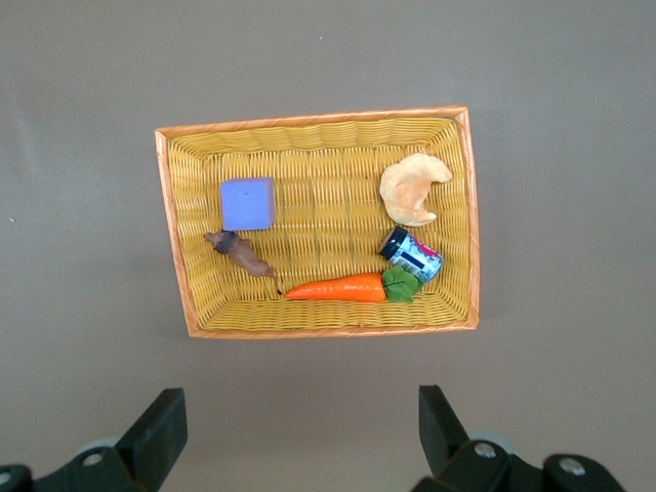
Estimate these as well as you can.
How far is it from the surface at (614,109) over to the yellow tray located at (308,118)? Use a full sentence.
The yellow tray located at (308,118) lies at a distance from the surface at (614,109) of about 403 millimetres.
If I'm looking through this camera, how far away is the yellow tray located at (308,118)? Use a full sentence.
Measured from the camera, the yellow tray located at (308,118) is 481 millimetres away.
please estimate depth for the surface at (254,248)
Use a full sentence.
The z-distance from the camera to the surface at (254,248) is 572 millimetres.
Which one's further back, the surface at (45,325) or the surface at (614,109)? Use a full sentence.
Checking the surface at (45,325) against the surface at (614,109), the farther from the camera turns out to be the surface at (45,325).
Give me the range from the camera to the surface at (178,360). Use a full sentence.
Measured from the camera, the surface at (178,360) is 610 millimetres away.
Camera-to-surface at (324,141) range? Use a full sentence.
By my estimate, the surface at (324,141) is 526 millimetres from the camera.
